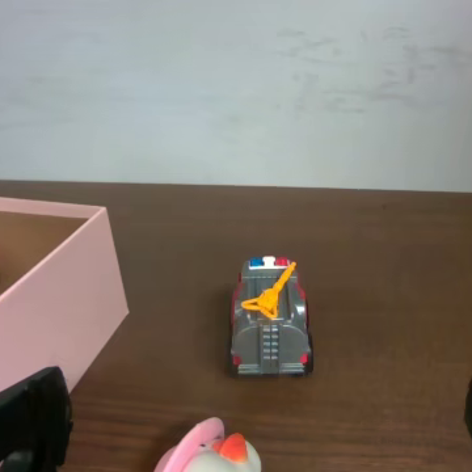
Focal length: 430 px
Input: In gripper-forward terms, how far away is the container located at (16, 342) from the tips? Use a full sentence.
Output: The forward offset of the container located at (16, 342) from the gripper's fingertips along the tool axis is 119 mm.
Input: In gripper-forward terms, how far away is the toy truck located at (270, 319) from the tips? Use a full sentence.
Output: The forward offset of the toy truck located at (270, 319) from the gripper's fingertips along the tool axis is 154 mm.
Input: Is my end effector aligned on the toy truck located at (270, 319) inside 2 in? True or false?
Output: False.
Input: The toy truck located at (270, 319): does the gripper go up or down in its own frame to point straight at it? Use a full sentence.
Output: In the gripper's own frame, the vertical direction toward the toy truck located at (270, 319) is down.
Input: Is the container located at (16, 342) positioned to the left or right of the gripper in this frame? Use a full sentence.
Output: The container located at (16, 342) is positioned to the gripper's left.
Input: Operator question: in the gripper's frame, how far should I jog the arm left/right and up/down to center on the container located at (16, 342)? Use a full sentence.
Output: The in-plane displacement from the gripper axis to the container located at (16, 342) amounts to 146 mm to the left and 84 mm down.
